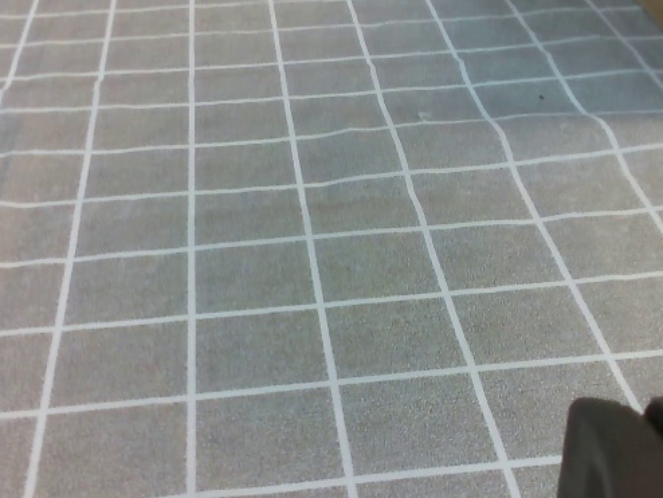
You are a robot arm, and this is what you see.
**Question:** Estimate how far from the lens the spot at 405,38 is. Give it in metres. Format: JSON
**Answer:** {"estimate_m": 0.465}

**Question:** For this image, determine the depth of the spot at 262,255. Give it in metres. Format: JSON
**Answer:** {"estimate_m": 0.323}

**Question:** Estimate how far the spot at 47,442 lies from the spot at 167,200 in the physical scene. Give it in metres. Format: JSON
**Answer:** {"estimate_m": 0.129}

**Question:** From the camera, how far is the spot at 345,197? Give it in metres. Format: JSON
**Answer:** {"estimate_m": 0.352}

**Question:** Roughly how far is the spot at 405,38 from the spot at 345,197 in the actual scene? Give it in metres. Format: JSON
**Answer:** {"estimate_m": 0.152}

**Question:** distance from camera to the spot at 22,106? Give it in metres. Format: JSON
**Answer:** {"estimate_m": 0.411}

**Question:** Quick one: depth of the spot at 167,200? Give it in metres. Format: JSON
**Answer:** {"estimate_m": 0.351}

